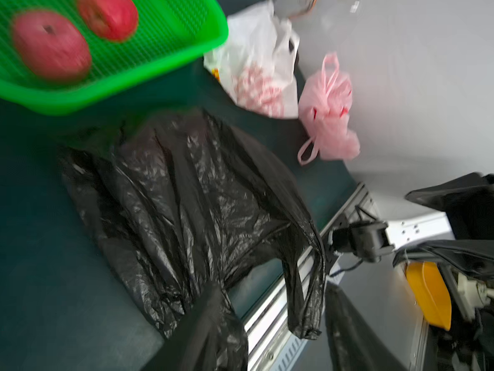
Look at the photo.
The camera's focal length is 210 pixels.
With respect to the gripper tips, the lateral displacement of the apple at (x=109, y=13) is 0.24 m left.
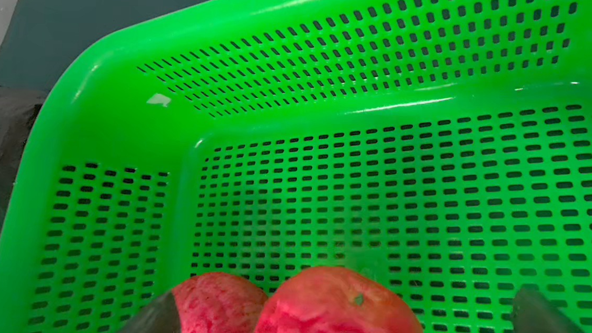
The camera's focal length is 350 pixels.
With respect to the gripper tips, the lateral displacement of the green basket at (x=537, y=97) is 0.11 m right.
